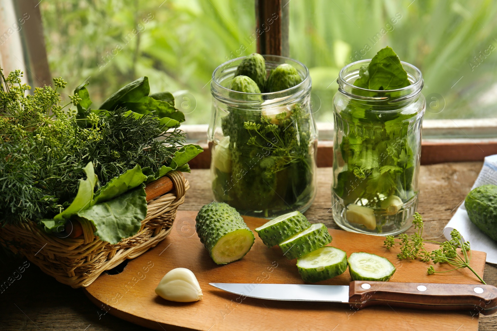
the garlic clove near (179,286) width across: 2.6 cm.
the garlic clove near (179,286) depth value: 50.1 cm.
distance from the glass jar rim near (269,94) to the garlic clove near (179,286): 16.8 cm.
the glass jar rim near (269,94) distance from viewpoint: 53.9 cm.
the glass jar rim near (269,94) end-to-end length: 8.2 cm.
